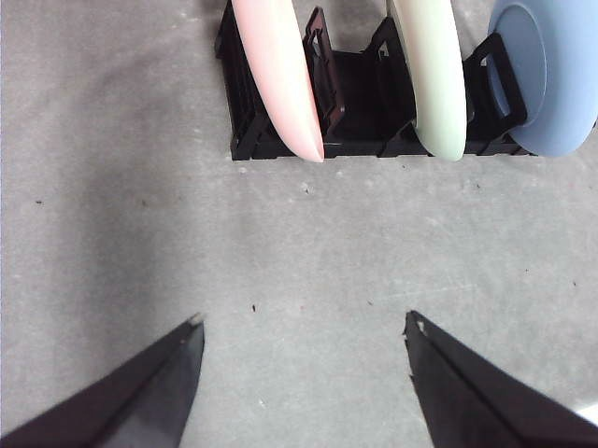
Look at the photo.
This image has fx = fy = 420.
How far is it from the fingertips to the blue plate at <548, 35>, in millimeters? Just the number. 371
Is the black rack at <362, 89> less than 200 millimeters away from the gripper tips or not? Answer yes or no. No
